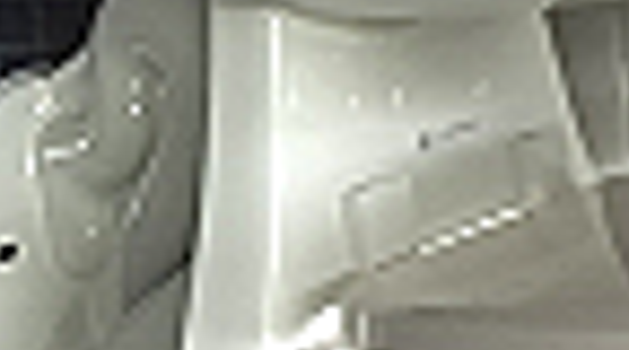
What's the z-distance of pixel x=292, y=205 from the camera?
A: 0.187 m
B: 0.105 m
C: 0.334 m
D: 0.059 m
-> C: 0.334 m
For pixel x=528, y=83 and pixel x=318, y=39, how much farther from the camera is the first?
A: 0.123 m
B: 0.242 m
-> A: 0.123 m
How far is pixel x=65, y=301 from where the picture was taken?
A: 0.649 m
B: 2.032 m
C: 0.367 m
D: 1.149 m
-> A: 0.649 m
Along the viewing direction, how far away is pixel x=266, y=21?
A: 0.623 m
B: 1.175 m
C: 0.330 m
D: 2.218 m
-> C: 0.330 m
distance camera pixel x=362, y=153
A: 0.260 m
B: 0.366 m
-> B: 0.366 m
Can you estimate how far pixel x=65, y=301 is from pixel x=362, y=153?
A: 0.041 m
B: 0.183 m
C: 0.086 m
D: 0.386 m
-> D: 0.386 m
